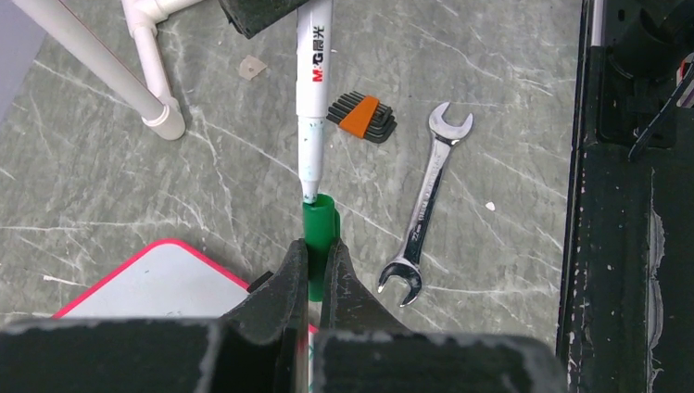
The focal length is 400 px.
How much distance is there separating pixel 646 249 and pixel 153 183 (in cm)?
52.0

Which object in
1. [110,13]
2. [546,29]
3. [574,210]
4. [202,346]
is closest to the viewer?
[202,346]

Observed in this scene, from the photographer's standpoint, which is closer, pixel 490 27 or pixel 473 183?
pixel 473 183

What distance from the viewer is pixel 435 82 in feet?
1.52

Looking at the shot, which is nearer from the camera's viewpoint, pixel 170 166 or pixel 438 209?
pixel 438 209

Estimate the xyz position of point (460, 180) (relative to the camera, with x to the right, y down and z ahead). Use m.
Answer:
(0.119, -0.017, 0.421)

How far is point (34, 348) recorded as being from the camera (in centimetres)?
3.3

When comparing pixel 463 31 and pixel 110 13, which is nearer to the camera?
pixel 463 31

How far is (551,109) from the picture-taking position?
0.43 meters

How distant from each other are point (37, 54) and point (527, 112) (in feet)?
2.15

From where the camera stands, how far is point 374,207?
16.66 inches

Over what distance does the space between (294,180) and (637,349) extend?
362mm

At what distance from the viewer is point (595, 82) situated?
0.43 metres

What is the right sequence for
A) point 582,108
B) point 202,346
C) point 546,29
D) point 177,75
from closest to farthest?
point 202,346 → point 582,108 → point 546,29 → point 177,75

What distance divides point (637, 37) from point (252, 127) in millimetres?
408

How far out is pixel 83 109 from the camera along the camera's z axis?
0.52 meters

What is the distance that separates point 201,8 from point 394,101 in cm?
30.6

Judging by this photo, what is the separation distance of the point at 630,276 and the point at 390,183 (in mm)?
241

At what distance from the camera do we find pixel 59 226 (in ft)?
1.52

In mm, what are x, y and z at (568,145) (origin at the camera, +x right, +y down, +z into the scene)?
(231, -52, 419)

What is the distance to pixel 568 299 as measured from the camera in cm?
37.8

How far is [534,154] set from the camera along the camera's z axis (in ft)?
1.38

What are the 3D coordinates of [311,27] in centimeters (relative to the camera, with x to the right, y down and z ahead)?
(-1.0, -4.6, 11.0)
